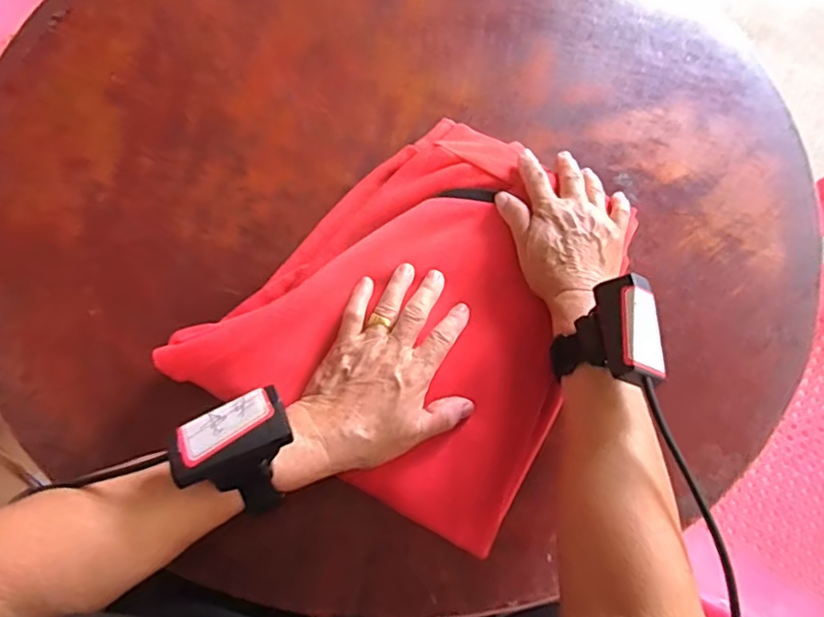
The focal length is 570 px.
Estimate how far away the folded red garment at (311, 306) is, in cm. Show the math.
Edge pixels: (158, 346), (494, 544)
Actual size ≈ 32.1 cm
Apparent size = √((494 − 158)² + (544 − 346)²) = 390 px
Depth = focal length × actual size / apparent size = 570 × 32.1 / 390 = 46.9 cm
